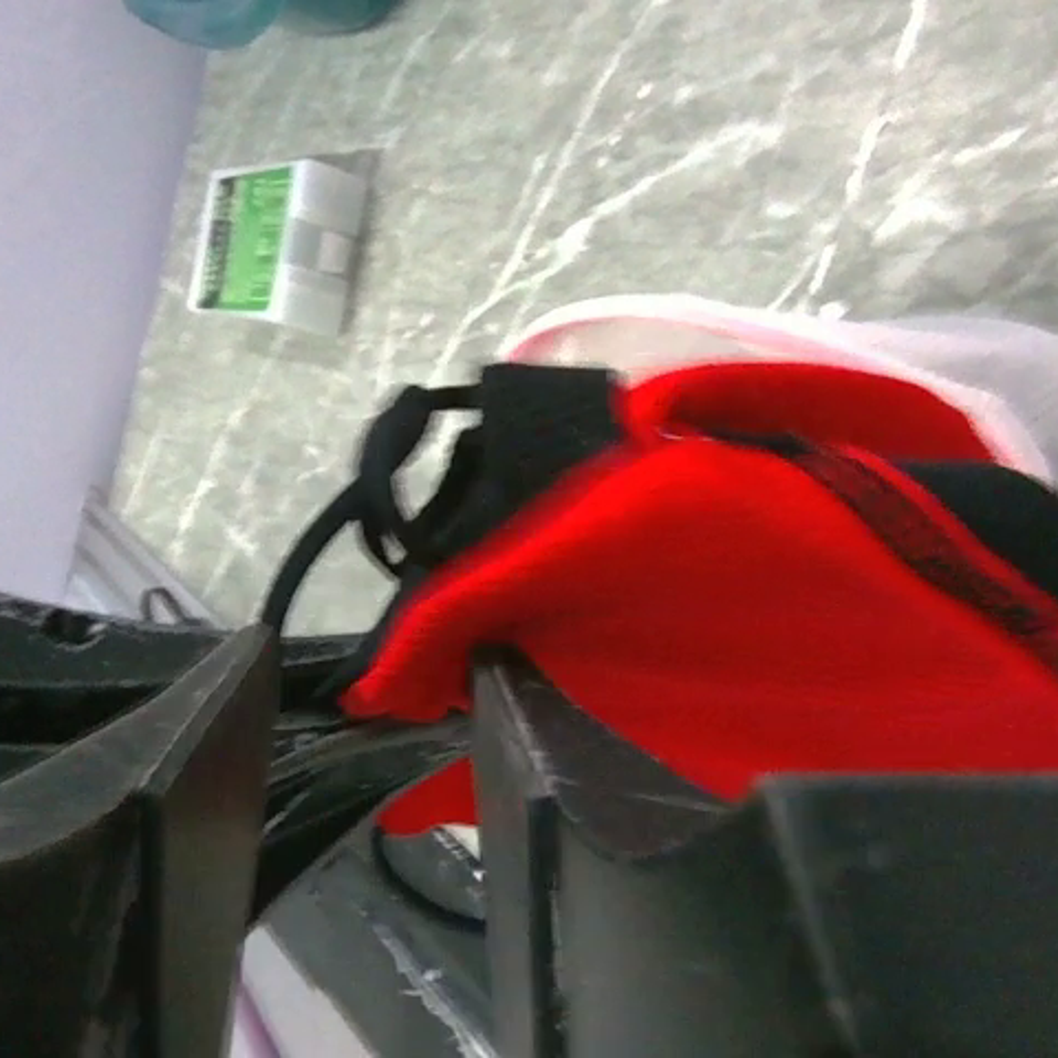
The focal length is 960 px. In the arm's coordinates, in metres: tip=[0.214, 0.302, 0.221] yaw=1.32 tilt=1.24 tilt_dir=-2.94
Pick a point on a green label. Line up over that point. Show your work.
Green label: pixel (247, 197)
Where the gripper would land: (951, 653)
Offset right in the image ≈ -0.319 m
Offset up in the image ≈ 0.251 m
Image right, in the arm's axes = (cos(yaw), sin(yaw)) = (cos(1.32), sin(1.32)) = (0.248, 0.969)
Image up, in the arm's axes = (-sin(yaw), cos(yaw)) = (-0.969, 0.248)
Move = offset right × image right + offset up × image up = -0.319 × (0.248, 0.969) + 0.251 × (-0.969, 0.248) = (-0.322, -0.247) m
New position = tip + move = (0.214, 0.302) + (-0.322, -0.247) = (-0.108, 0.055) m
Length of the move = √((-0.322)² + (-0.247)²) = 0.406 m
Already lined up (within 0.02 m)? 0.406 ≥ 0.02, so no
